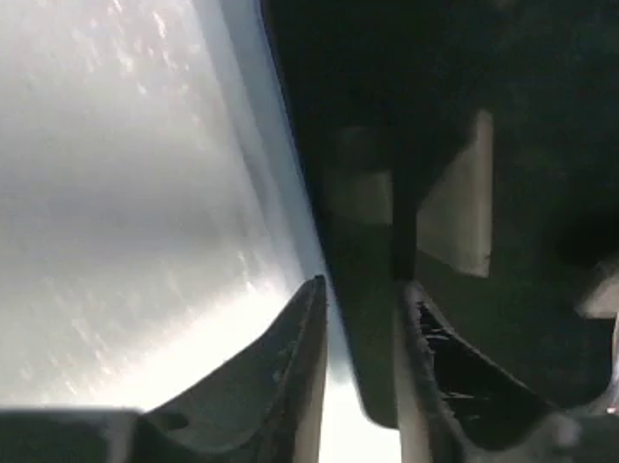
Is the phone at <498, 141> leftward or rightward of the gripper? right
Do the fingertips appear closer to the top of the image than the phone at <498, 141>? no
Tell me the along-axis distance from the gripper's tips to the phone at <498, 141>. 1.1 cm
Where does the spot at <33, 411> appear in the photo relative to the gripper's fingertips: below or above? below
